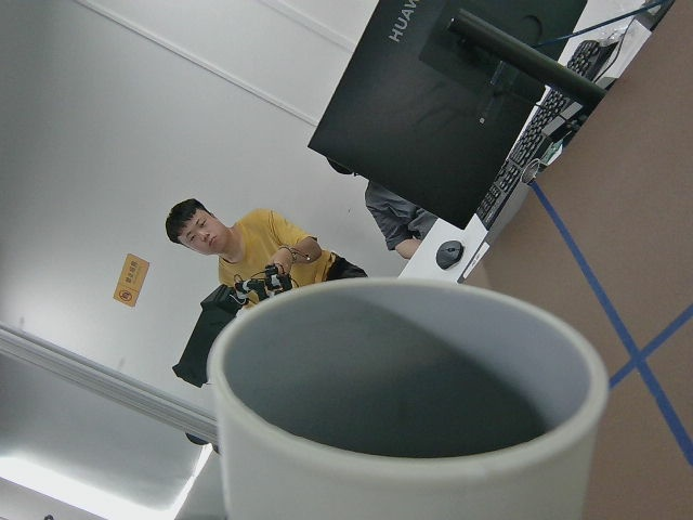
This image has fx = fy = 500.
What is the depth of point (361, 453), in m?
0.152
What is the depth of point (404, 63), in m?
0.821
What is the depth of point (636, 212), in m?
0.531
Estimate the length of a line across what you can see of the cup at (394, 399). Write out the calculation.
Physical size ≈ 7.9 cm
Opposite edges: (214, 399), (605, 399)
Apparent size = 605 − 214 = 391 px
